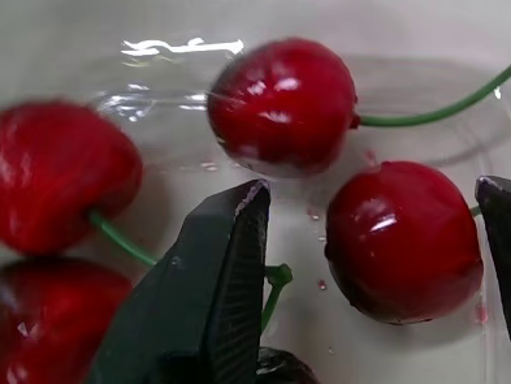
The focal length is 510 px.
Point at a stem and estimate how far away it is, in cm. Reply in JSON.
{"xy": [278, 275], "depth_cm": 10.4}
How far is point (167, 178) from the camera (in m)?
0.115
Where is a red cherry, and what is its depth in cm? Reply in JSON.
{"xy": [402, 244], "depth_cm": 8.8}
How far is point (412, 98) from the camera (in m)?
0.119
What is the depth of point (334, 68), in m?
0.108
